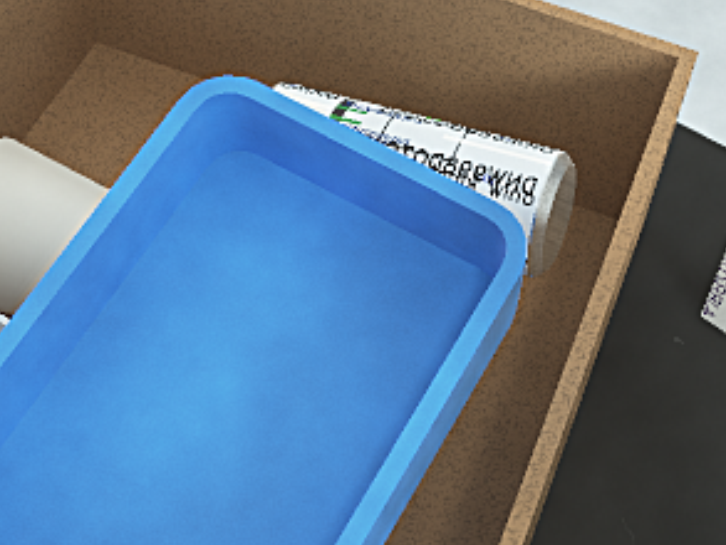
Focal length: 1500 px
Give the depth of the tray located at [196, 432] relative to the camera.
53.5 centimetres
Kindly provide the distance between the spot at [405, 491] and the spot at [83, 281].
13.2 centimetres
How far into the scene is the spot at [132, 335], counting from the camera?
55.0 centimetres
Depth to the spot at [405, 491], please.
50.6 centimetres
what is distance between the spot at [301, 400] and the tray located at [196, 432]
3.7 centimetres
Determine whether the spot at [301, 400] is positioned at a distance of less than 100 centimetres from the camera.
yes
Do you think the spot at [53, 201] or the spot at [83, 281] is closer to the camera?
the spot at [83, 281]
